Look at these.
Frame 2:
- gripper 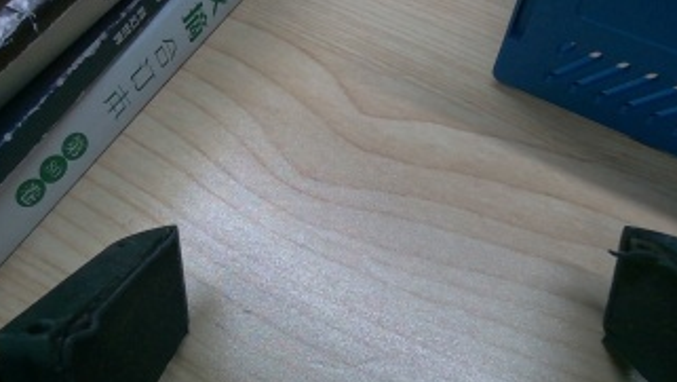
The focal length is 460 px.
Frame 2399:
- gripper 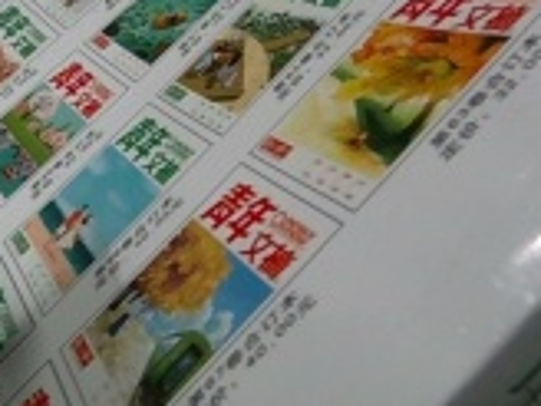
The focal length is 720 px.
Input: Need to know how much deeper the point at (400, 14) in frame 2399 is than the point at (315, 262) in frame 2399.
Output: Around 1.5 inches, I think.
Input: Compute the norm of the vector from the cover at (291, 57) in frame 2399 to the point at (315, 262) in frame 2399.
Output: Close to 1.6 inches.
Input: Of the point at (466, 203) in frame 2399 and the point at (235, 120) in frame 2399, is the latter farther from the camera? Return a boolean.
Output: true
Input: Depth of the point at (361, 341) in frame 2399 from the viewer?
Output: Roughly 2.8 inches.
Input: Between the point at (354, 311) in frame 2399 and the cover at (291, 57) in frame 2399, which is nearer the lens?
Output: Going with the point at (354, 311) in frame 2399.
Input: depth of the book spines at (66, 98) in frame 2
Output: About 4.1 inches.
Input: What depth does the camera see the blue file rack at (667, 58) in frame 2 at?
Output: That's 3.8 inches.
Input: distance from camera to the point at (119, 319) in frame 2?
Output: The camera is 2.5 inches from the point at (119, 319) in frame 2.
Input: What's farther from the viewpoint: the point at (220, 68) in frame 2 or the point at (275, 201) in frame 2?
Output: Looks like the point at (220, 68) in frame 2.
